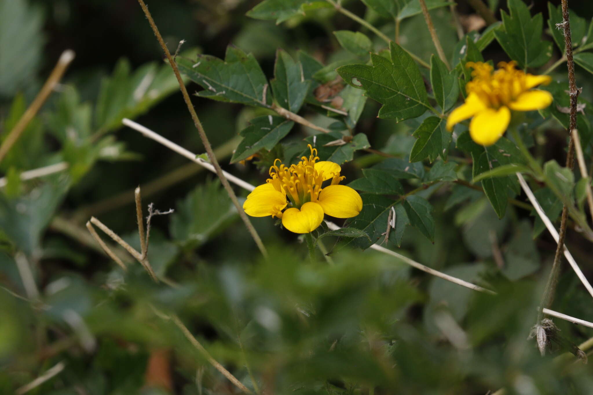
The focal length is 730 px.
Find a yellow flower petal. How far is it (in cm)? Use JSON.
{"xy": [340, 201], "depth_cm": 22.6}
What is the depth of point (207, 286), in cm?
16.7
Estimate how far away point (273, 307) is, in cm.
16.8
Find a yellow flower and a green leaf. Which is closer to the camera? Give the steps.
Yellow flower: at (303, 194), depth ≈ 23.3 cm
Green leaf: at (228, 77), depth ≈ 26.7 cm
Comparison: 23.3 < 26.7
Closer: yellow flower
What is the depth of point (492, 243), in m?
0.323
